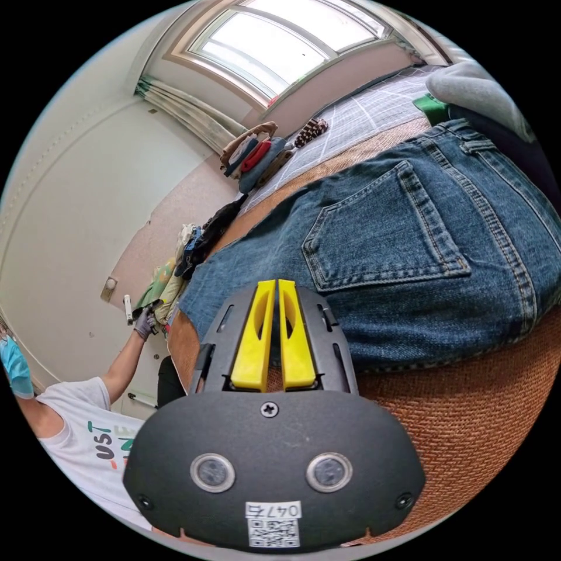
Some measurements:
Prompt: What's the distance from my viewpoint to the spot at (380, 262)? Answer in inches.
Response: 7.9 inches or so.

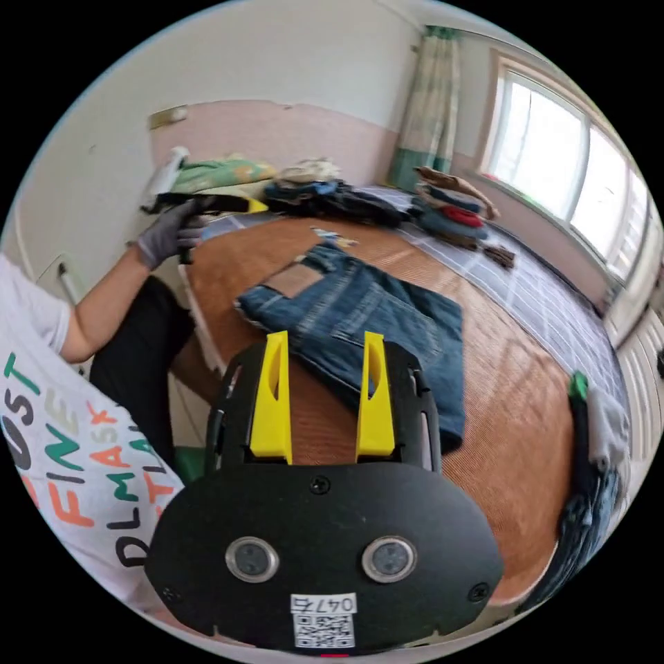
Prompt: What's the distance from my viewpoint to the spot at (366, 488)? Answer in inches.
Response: 1.8 inches or so.

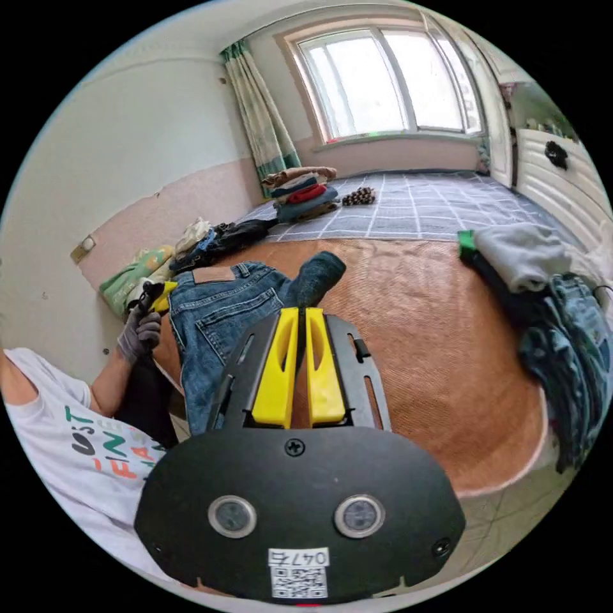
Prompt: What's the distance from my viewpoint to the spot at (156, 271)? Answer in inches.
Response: 49.0 inches or so.

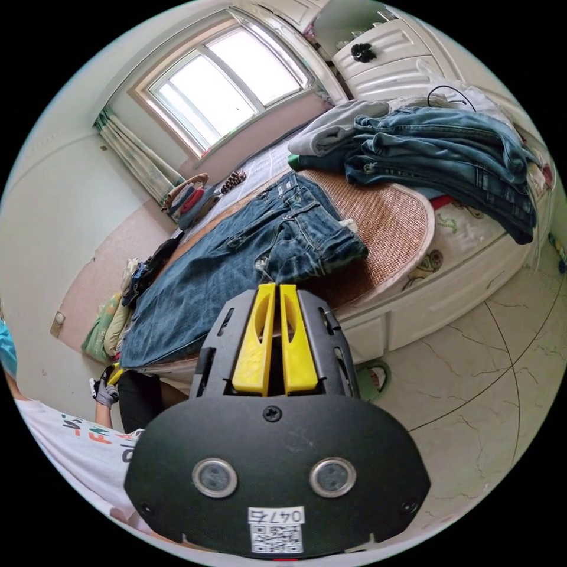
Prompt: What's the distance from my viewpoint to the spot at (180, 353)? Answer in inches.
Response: 17.2 inches or so.

